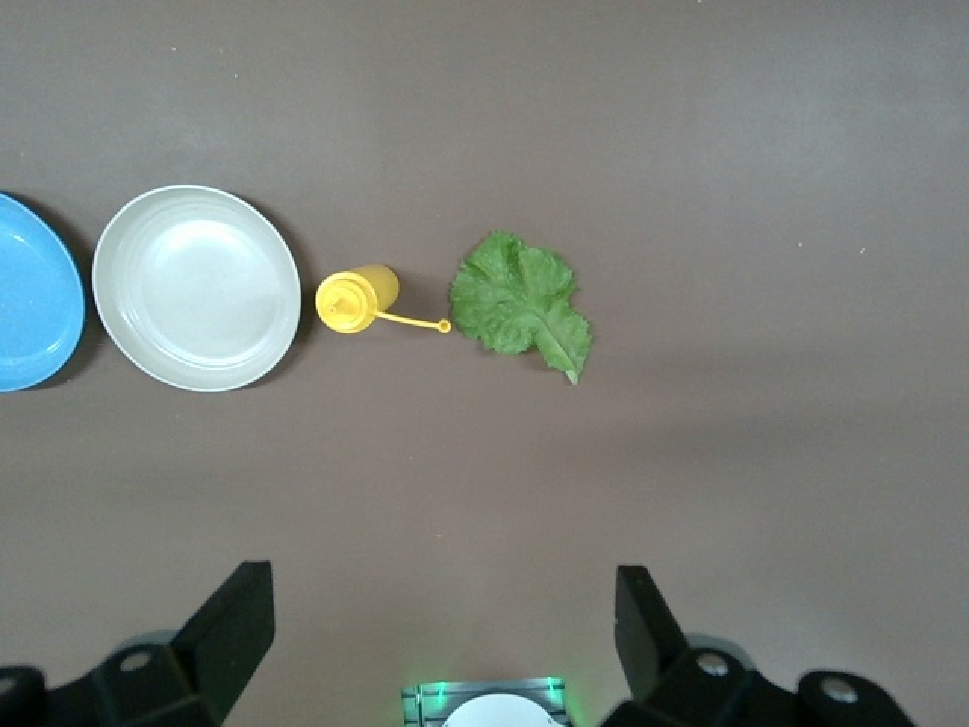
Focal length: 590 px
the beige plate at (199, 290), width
197 mm
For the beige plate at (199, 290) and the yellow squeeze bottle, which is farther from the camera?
the beige plate
